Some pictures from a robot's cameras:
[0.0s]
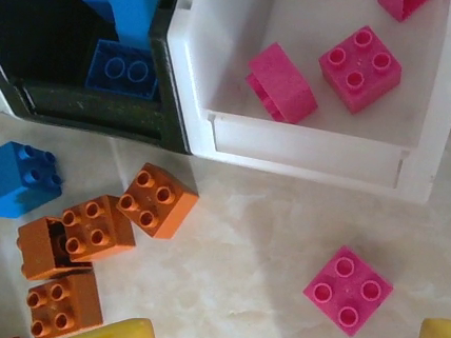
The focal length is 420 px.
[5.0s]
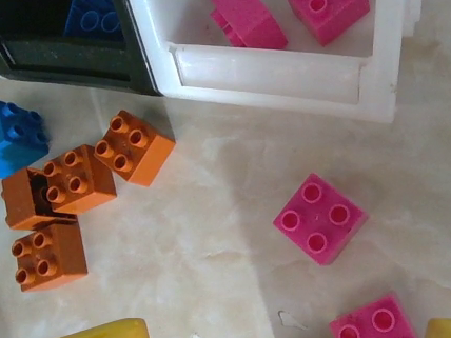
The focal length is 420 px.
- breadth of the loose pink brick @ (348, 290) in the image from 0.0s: 3.1 cm
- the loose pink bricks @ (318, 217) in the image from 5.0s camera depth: 19.1 cm
